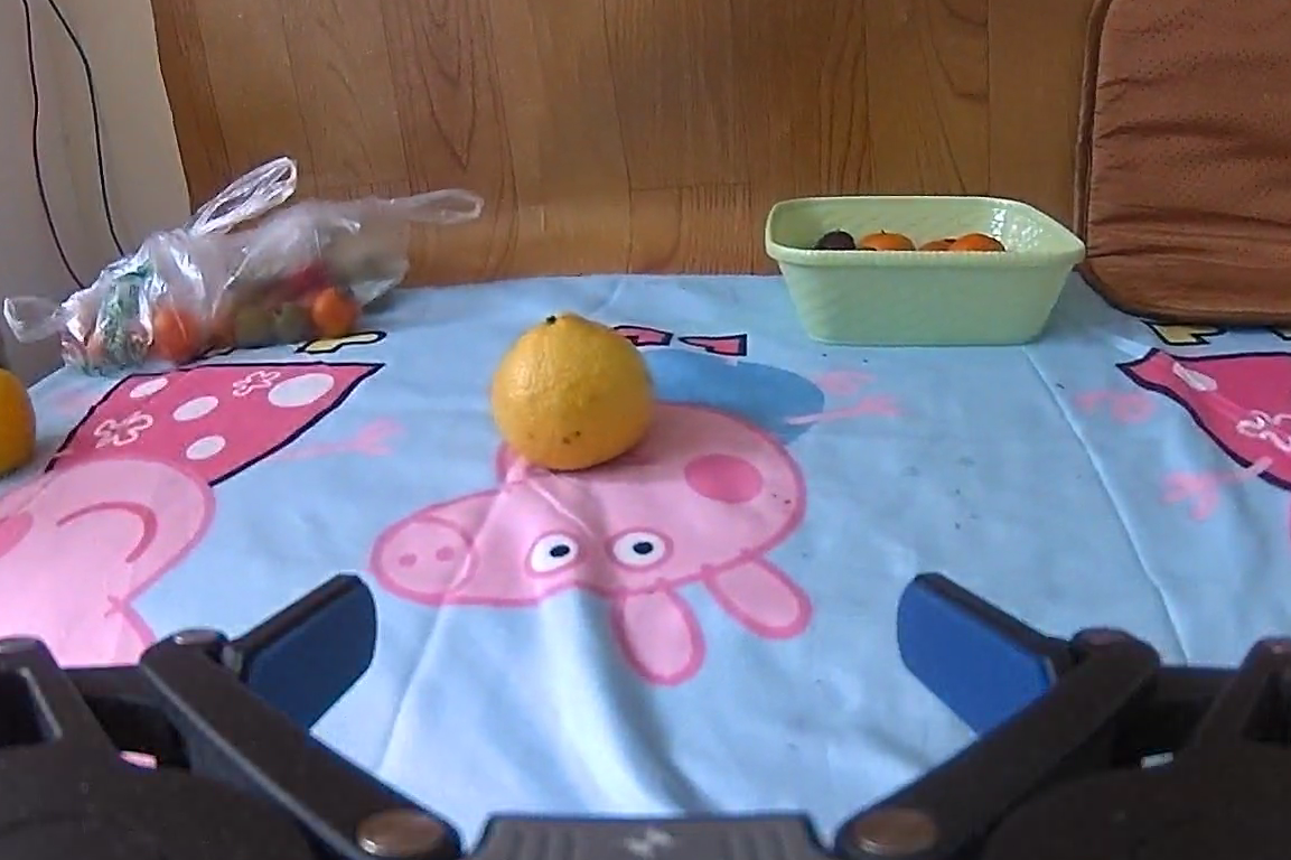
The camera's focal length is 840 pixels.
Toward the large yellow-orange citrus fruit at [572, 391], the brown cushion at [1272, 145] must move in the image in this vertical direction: down.
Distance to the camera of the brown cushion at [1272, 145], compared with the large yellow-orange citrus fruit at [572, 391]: farther.
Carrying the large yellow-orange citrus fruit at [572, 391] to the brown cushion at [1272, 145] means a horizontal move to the right in the frame.
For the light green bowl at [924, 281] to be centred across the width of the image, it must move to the left.
